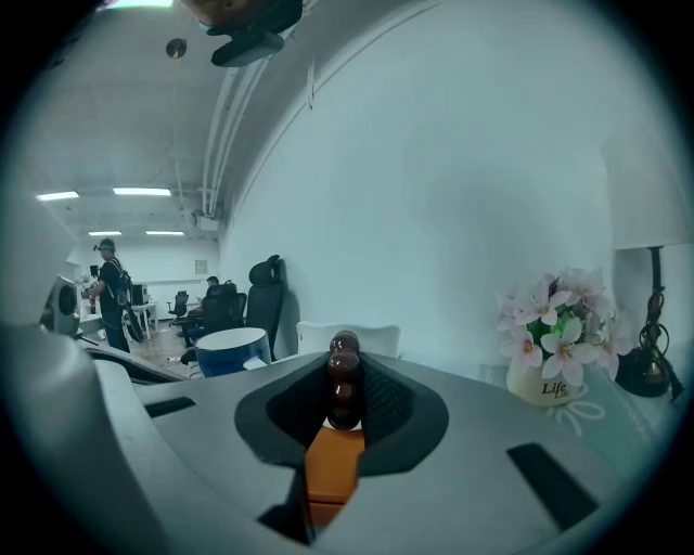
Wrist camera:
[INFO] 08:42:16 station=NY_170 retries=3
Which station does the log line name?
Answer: Station NY_170
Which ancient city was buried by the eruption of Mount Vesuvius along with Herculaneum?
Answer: Pompeii was buried along with Herculaneum in AD 79.
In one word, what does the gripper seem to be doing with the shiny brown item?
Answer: Grasping
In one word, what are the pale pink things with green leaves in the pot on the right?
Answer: Flowers
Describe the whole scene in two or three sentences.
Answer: A wide fisheye view shows a grey gripper holding a stack of shiny brown rounded shapes in front of a pale wall. A pot of pink and white flowers and a lamp stand on the right. On the left, the room opens into an office with black chairs, a person standing and another person seated.
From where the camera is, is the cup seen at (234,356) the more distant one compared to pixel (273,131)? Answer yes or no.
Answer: No
